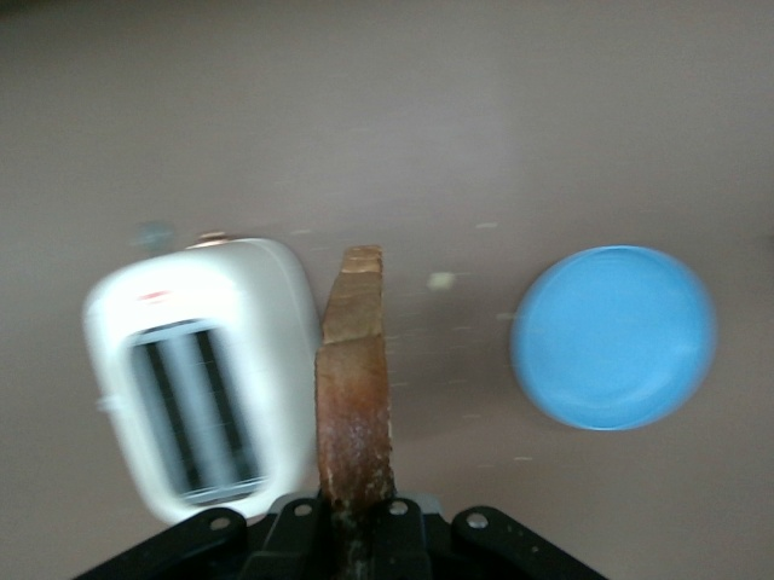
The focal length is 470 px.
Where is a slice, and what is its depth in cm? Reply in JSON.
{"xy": [354, 381], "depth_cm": 12.1}
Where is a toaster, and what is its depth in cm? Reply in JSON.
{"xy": [272, 352], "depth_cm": 37.3}
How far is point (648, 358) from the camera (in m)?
0.508
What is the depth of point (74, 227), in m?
0.503
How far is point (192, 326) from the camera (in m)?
0.355
